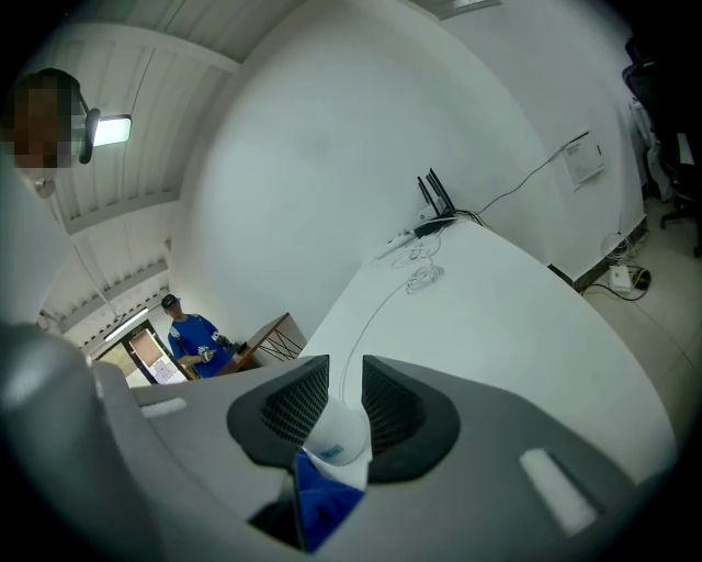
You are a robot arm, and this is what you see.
Seen from the camera, the spot at (342, 247) lies at a depth of 105.2 cm.
The depth gap between the spot at (295, 404) and the farther spot at (212, 257) is 147.5 cm.
Going straight from the spot at (342, 247) to the spot at (295, 404) covers 101.2 cm.
As the crow flies, the spot at (195, 262) to the spot at (411, 293) is 258.3 cm.
The depth of the spot at (314, 137) is 78.8 cm.
